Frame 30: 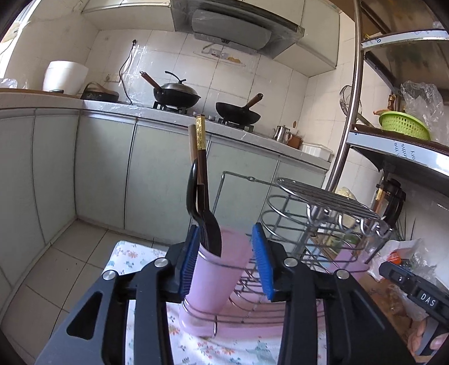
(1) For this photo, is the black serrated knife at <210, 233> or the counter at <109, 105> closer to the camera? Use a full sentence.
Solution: Looking at the black serrated knife at <210, 233> and the counter at <109, 105>, the camera sits closer to the black serrated knife.
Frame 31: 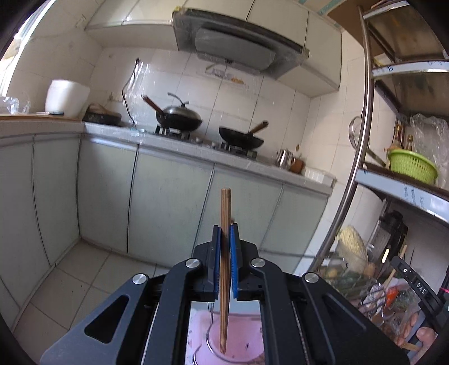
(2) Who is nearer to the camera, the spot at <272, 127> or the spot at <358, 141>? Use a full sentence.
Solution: In the comparison between the spot at <272, 127> and the spot at <358, 141>, the closer to the camera is the spot at <358, 141>.
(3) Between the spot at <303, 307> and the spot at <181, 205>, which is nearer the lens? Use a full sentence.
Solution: In the comparison between the spot at <181, 205> and the spot at <303, 307>, the closer to the camera is the spot at <303, 307>.
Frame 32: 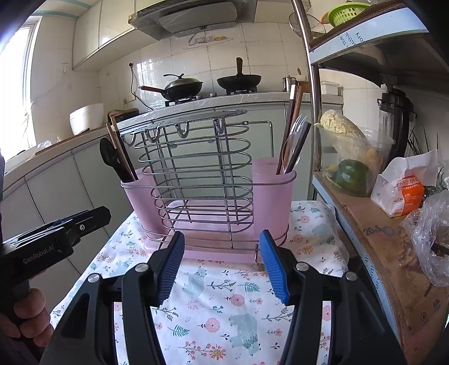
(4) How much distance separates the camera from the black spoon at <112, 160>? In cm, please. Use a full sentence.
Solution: The z-distance from the camera to the black spoon at <112, 160> is 24.3 cm.
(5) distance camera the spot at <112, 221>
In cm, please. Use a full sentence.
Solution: The spot at <112, 221> has a depth from the camera of 100.2 cm.
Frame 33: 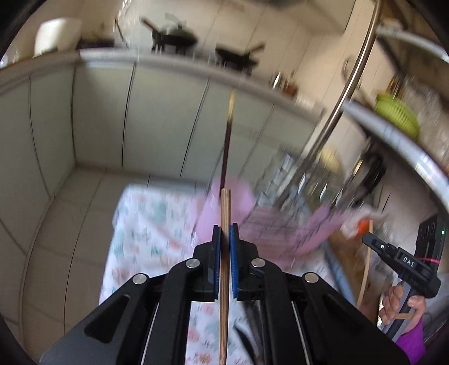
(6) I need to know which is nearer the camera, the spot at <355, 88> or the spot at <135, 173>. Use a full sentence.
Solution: Between the spot at <355, 88> and the spot at <135, 173>, the lens is nearest to the spot at <355, 88>.
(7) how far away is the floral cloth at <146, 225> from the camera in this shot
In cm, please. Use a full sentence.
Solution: From the lens, the floral cloth at <146, 225> is about 30.7 cm away.
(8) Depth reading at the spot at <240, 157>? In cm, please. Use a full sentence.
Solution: Looking through the camera, the spot at <240, 157> is about 110.4 cm away.
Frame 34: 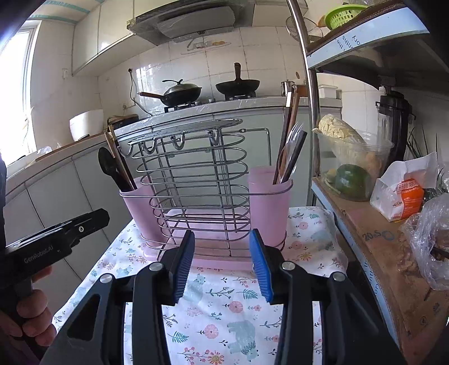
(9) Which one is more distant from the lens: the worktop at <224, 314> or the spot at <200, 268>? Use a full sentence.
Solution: Comparing the worktop at <224, 314> with the spot at <200, 268>, the object at greater depth is the spot at <200, 268>.
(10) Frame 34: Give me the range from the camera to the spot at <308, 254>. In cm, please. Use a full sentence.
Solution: Relative to the camera, the spot at <308, 254> sits at a depth of 26.4 cm.
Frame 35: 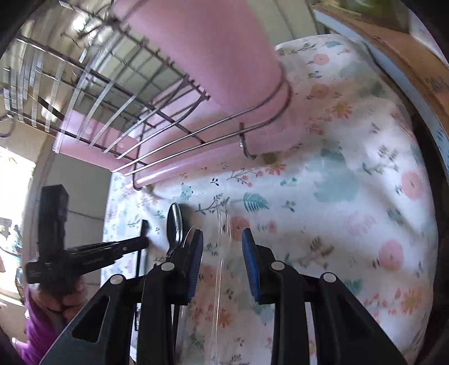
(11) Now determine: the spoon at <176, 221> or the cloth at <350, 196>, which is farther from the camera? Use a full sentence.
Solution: Of the spoon at <176, 221> and the cloth at <350, 196>, the more remote from the camera is the spoon.
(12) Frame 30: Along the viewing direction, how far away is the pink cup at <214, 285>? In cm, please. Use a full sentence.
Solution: The pink cup at <214, 285> is at a depth of 16.2 cm.
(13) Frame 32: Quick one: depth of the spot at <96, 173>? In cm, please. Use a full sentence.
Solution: Relative to the camera, the spot at <96, 173> sits at a depth of 87.2 cm.
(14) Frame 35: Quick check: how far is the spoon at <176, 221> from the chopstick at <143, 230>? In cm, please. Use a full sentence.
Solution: The straight-line distance between the spoon at <176, 221> and the chopstick at <143, 230> is 8.2 cm.
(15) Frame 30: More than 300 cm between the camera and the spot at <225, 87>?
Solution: no
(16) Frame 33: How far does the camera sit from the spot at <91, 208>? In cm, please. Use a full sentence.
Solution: In camera coordinates, the spot at <91, 208> has a depth of 73.3 cm.
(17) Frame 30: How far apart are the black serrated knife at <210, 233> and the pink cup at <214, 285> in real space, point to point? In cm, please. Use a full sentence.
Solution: The estimated distance from the pink cup at <214, 285> to the black serrated knife at <210, 233> is 6.1 cm.
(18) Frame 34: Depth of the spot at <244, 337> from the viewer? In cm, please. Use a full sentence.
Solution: As far as I can tell, the spot at <244, 337> is 16.6 cm from the camera.
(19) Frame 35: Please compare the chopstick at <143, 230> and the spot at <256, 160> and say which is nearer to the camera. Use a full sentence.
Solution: Comparing the chopstick at <143, 230> and the spot at <256, 160>, the smaller distance from the camera belongs to the spot at <256, 160>.
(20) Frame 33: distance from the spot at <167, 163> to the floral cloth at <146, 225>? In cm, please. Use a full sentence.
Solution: distance from the spot at <167, 163> to the floral cloth at <146, 225> is roughly 77.4 cm
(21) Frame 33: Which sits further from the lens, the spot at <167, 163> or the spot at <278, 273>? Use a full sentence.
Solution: Checking the spot at <278, 273> against the spot at <167, 163>, the farther from the camera turns out to be the spot at <167, 163>.
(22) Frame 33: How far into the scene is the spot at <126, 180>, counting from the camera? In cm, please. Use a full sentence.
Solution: The distance from the camera to the spot at <126, 180> is 98.2 cm.
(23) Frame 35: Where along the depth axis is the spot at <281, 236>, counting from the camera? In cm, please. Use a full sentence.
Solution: The spot at <281, 236> appears at a camera distance of 13.1 cm.
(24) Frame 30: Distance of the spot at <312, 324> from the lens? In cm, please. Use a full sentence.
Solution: From the lens, the spot at <312, 324> is about 4.0 cm away.
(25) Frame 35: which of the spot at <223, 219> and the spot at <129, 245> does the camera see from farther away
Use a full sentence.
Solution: Of the spot at <223, 219> and the spot at <129, 245>, the one farther from the camera is the spot at <129, 245>.
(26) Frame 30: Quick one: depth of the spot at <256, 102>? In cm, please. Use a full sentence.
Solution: The z-distance from the camera to the spot at <256, 102> is 86.0 cm.
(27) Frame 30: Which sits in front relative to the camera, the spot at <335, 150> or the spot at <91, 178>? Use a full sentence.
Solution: Weighing the spot at <335, 150> against the spot at <91, 178> for camera distance, the nearer is the spot at <91, 178>.
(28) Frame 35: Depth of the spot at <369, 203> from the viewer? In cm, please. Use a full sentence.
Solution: In camera coordinates, the spot at <369, 203> has a depth of 9.1 cm.
